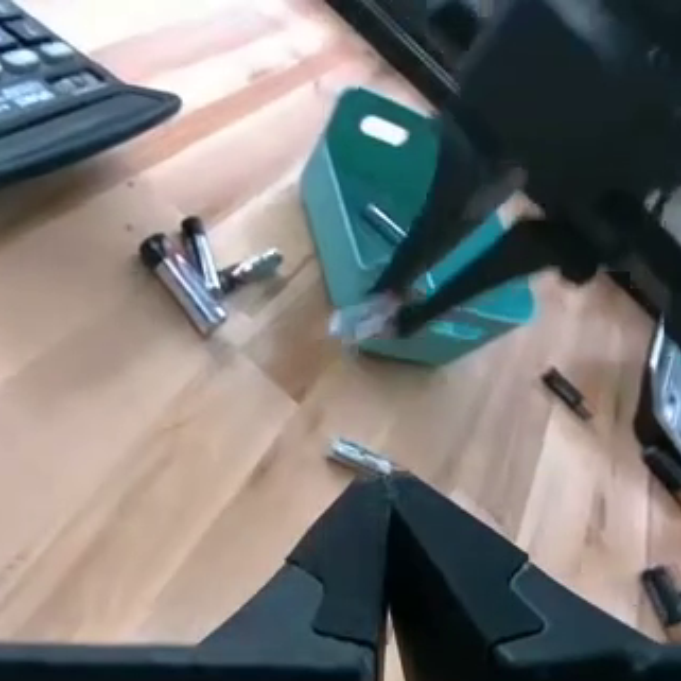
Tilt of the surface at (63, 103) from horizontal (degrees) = 11
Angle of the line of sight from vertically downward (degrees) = 51
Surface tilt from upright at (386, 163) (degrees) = 19
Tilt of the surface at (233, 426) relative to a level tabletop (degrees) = 0
